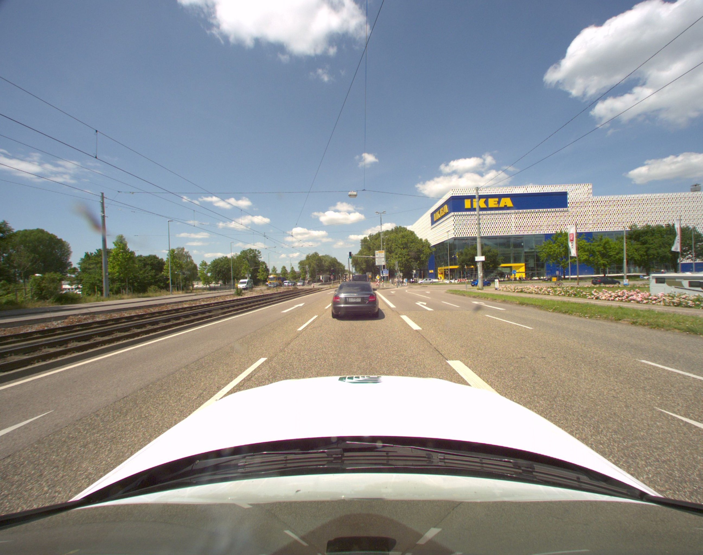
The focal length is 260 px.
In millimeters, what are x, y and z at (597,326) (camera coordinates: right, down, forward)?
(7152, 1490, 7798)

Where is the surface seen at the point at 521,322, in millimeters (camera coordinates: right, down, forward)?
(5516, 1519, 8768)

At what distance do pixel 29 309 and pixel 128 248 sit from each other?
16449 mm

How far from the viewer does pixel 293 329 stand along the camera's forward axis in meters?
8.01

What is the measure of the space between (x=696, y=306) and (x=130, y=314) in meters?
26.5

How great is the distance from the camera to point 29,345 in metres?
7.19

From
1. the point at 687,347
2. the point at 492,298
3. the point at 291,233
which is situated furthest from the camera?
the point at 291,233

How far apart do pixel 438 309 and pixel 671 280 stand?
25216 mm

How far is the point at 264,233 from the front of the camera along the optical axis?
98.7 ft

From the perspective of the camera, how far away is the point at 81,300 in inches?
1048

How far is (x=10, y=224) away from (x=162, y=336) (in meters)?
26.3

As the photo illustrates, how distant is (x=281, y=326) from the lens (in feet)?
28.2

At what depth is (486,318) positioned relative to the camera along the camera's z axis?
31.2 feet

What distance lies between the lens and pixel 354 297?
9.47m

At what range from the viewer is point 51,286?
79.2ft

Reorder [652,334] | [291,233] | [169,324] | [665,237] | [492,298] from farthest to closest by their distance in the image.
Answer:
[665,237] > [291,233] > [492,298] > [169,324] > [652,334]

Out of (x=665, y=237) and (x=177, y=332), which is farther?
(x=665, y=237)

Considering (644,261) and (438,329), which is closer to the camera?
(438,329)

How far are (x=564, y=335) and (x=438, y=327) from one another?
3.05 metres

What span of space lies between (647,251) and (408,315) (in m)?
101

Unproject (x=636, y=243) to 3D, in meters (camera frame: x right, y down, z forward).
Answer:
(80.66, -9.15, 75.75)

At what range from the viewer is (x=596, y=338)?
20.7ft

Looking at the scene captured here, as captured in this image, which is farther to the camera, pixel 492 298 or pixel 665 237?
pixel 665 237
